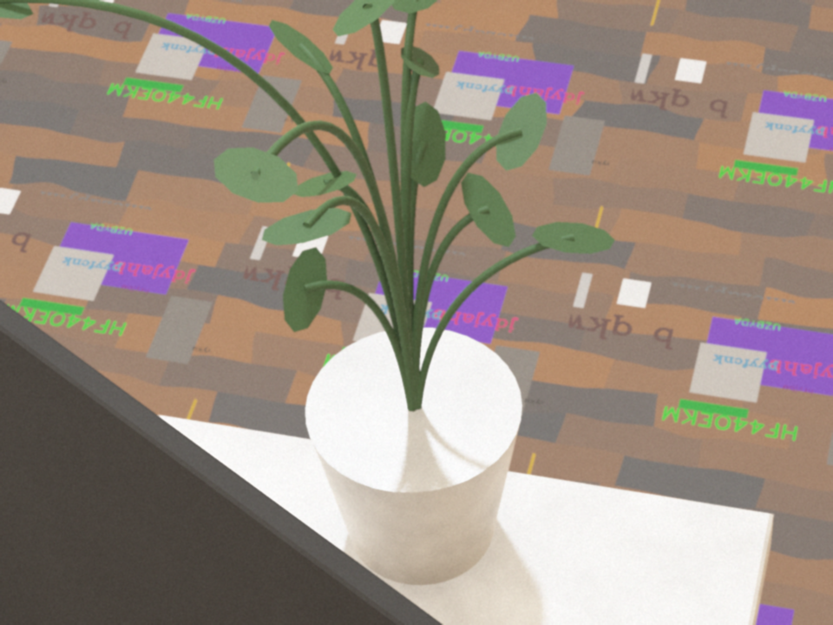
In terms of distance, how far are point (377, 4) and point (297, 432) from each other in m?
1.481

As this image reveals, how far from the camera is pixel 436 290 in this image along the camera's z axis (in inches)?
102.43

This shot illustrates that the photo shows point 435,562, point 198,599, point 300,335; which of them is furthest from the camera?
point 300,335

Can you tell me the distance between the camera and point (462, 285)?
8.547 ft

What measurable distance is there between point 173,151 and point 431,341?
159.5 cm

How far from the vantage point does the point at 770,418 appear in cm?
246.8

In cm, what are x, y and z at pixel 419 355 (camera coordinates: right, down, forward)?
(0.1, 2.0, 120.0)

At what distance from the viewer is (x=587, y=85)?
2.798m

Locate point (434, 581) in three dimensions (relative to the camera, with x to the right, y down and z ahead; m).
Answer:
(0.009, 0.133, 1.270)

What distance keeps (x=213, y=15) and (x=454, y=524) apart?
1752mm

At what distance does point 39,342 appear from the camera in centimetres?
73.7

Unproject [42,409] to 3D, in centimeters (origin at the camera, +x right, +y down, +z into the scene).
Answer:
(-11.0, 2.8, 75.4)

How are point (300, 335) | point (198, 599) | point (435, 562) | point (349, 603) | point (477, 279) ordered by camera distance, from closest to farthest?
1. point (349, 603)
2. point (198, 599)
3. point (477, 279)
4. point (435, 562)
5. point (300, 335)

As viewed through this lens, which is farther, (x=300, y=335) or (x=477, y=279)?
(x=300, y=335)

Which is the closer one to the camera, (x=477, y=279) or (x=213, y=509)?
(x=213, y=509)

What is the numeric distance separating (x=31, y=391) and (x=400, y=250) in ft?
1.341

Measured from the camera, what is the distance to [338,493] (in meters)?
1.230

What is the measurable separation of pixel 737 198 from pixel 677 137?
11.0 cm

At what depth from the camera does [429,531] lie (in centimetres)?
122.6

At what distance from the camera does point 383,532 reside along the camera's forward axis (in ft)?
4.043

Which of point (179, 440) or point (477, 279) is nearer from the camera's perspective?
point (179, 440)

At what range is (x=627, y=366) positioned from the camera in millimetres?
2521

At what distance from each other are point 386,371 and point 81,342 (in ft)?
4.492
